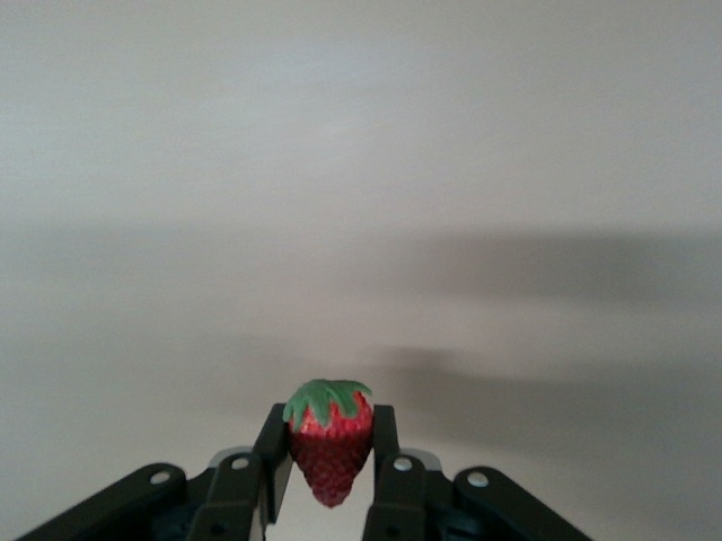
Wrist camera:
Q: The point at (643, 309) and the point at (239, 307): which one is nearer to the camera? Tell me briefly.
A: That's the point at (643, 309).
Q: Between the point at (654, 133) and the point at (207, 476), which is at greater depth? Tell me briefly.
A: The point at (654, 133).
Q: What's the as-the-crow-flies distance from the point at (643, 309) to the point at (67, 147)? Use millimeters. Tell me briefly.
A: Roughly 294 mm.
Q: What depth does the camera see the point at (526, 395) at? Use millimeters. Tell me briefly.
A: 206 mm, roughly.
